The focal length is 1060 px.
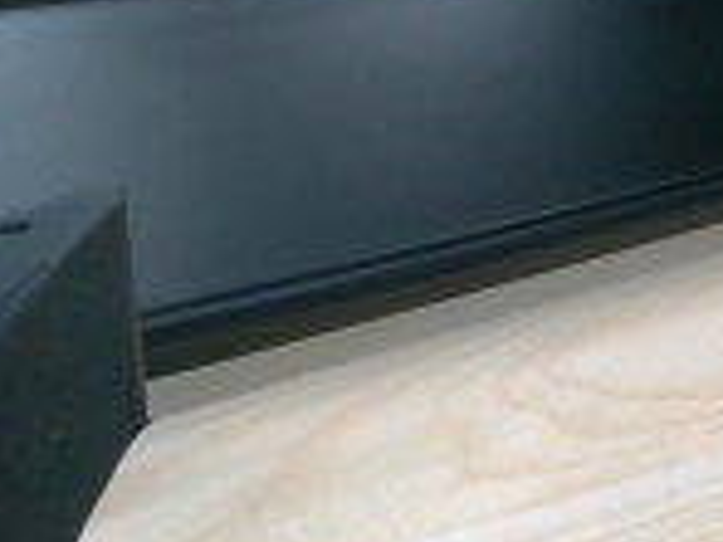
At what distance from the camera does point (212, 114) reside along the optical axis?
0.217 meters

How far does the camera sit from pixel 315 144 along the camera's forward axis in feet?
0.681

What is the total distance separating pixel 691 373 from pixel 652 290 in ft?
0.074

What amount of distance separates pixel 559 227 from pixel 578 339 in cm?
2.1

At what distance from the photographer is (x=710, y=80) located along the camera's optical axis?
0.782ft

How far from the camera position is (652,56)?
0.249 metres

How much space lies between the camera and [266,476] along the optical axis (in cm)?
14.2

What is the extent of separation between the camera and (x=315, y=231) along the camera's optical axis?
17.9 centimetres

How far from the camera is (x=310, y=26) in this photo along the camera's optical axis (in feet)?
0.858

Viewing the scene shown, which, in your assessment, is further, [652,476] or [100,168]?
[100,168]

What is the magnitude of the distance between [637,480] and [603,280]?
4.9 centimetres

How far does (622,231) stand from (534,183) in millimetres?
20

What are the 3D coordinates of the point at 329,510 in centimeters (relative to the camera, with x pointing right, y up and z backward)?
(-0.3, -2.9, -13.7)

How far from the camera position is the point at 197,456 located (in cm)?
14.5

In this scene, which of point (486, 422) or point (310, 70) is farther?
point (310, 70)

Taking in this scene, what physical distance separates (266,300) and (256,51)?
0.104 meters

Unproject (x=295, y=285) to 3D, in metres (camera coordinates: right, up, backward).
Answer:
(-0.009, -0.002, -0.162)

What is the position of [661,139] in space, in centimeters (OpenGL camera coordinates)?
(6.2, 2.7, -21.1)

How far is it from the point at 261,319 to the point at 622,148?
8.8 centimetres

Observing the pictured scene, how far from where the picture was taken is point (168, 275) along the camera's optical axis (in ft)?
0.547
